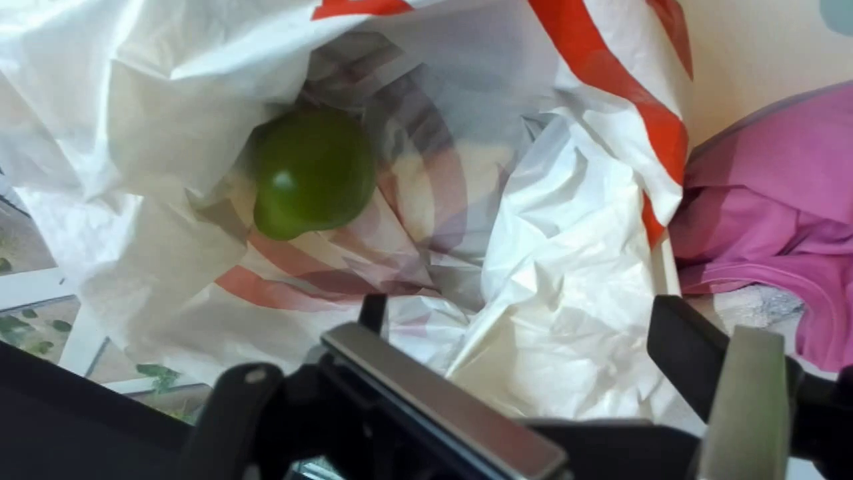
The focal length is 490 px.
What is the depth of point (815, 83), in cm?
25.3
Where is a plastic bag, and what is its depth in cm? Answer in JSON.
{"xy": [566, 226], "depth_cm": 26.9}
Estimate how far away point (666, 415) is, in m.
0.321
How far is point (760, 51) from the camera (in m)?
0.242
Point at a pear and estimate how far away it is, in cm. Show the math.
Pixel: (313, 170)
Endpoints: (303, 102), (320, 230)
Size in the image = √((320 - 303)² + (230 - 102)²) = 129 px
Actual size ≈ 6.8 cm
Depth = focal length · actual size / size in the image = 490 · 6.8 / 129 = 25.8 cm
